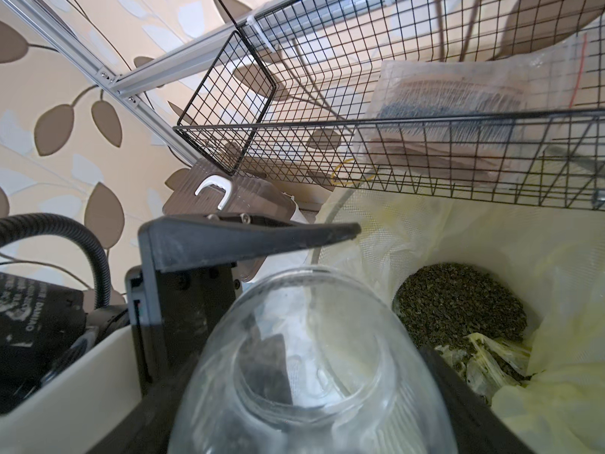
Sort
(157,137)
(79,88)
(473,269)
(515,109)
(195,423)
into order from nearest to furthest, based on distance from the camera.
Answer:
1. (195,423)
2. (515,109)
3. (473,269)
4. (79,88)
5. (157,137)

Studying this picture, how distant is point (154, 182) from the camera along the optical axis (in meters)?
0.75

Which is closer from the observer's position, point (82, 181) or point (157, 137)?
point (82, 181)

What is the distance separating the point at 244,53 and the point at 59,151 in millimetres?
526

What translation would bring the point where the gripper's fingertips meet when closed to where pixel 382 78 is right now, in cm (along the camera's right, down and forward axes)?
(7.3, -17.9, 13.9)

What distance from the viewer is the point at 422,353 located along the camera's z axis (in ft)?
0.30

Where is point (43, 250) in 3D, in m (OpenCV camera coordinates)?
(-0.594, 0.049, 0.590)

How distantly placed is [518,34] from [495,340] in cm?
36.8

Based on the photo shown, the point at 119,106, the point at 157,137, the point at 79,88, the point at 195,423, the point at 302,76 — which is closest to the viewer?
the point at 195,423

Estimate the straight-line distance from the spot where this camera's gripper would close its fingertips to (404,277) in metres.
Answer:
0.38

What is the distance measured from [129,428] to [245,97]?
445mm

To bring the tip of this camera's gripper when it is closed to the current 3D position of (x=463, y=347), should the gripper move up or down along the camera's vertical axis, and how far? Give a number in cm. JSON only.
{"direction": "down", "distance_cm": 12.1}

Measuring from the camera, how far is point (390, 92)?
227mm

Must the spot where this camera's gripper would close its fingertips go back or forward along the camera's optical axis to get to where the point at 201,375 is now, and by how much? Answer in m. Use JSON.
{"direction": "back", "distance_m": 0.022}

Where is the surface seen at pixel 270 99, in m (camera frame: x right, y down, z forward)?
(-0.052, -0.193, 0.409)

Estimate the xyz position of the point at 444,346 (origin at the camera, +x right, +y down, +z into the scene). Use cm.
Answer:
(21.9, 17.2, 39.3)

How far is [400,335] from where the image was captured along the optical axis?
0.08 meters

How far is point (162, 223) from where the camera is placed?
0.12 m

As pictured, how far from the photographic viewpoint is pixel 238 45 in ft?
1.12

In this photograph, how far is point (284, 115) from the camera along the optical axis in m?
0.44

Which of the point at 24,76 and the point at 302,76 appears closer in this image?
the point at 302,76

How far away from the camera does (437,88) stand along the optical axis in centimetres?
20.3

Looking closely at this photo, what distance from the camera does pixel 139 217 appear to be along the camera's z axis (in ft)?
2.40

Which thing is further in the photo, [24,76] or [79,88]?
[79,88]

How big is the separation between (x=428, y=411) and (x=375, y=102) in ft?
0.75

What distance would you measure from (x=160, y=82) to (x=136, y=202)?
0.35 m

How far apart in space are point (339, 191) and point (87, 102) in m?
0.68
